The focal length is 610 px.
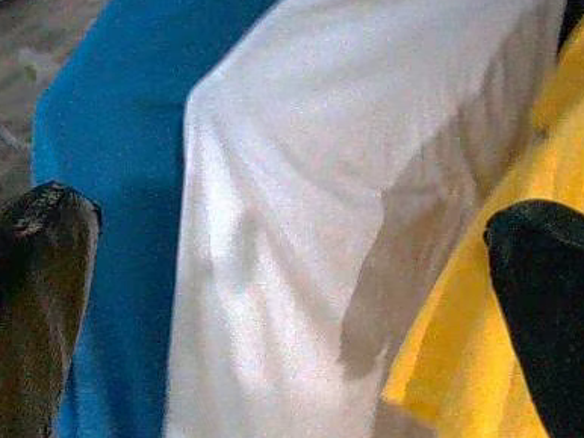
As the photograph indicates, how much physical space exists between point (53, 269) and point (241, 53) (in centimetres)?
32.7

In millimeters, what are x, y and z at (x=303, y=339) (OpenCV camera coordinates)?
(9, 100, 517)

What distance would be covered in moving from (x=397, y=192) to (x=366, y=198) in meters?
0.032

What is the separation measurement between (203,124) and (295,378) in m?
0.251

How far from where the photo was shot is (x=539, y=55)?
53.3 centimetres

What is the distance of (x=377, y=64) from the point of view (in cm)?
43.7

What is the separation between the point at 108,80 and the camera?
0.429m

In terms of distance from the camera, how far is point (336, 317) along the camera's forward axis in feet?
1.721

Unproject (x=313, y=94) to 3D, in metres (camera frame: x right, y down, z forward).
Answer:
(0.014, -0.085, 0.421)

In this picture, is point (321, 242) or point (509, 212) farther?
point (321, 242)

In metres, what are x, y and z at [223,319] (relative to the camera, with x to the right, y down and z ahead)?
(-0.053, 0.077, 0.472)

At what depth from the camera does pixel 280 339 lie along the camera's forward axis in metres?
0.505

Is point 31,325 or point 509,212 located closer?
point 31,325

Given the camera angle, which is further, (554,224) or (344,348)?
(344,348)

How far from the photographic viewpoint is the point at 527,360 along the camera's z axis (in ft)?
0.318

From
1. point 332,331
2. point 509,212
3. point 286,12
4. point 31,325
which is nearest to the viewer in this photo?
point 31,325

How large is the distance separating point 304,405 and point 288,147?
0.837 feet

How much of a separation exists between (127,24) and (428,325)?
289 mm

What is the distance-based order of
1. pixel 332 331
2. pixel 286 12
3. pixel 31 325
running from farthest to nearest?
pixel 332 331
pixel 286 12
pixel 31 325

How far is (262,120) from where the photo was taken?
40.8 centimetres

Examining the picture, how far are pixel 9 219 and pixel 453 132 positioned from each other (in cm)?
46.8

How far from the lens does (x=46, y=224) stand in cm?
7.7

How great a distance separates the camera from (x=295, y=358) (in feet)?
1.716
